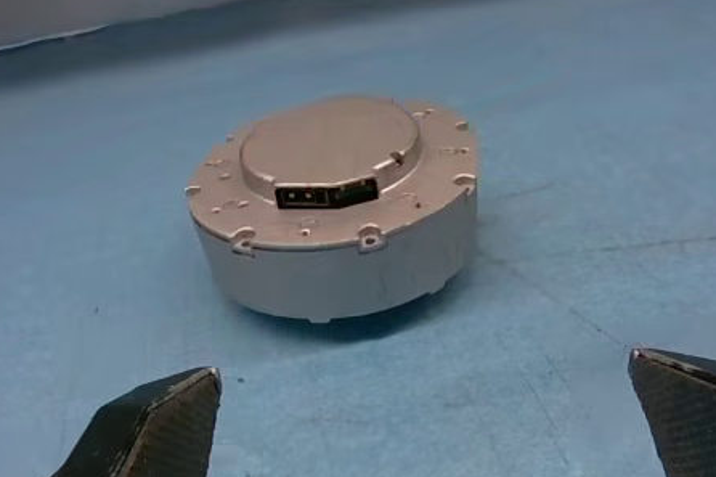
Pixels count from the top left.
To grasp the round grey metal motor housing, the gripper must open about 3 in.
